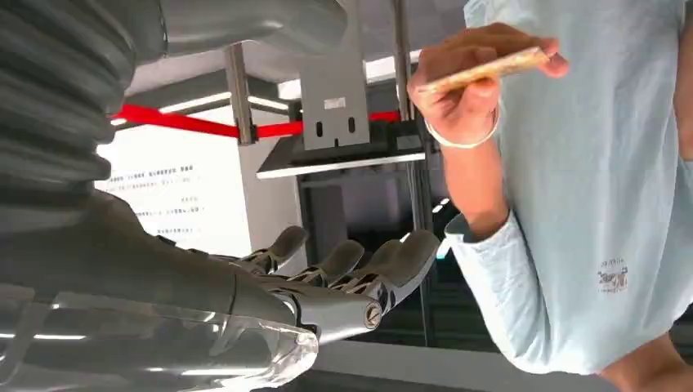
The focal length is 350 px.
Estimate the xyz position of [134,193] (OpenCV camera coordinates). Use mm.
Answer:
(-2020, -45, 3337)

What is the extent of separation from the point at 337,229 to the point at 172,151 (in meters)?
1.928

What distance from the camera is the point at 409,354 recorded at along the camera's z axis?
348.5cm

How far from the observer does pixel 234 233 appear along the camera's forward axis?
3.129m

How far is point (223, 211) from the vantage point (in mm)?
3154

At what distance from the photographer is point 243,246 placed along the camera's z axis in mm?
3107

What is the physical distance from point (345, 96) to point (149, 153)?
2.872m

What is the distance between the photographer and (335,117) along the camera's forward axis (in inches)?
43.63

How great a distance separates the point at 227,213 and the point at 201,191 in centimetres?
32.7

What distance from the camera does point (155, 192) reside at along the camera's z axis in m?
3.291

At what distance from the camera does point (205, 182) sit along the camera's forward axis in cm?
319.0

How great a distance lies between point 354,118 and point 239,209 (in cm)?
227.3

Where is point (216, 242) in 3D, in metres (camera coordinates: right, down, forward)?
(-1.173, 0.390, 3.162)

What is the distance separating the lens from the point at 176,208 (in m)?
3.243
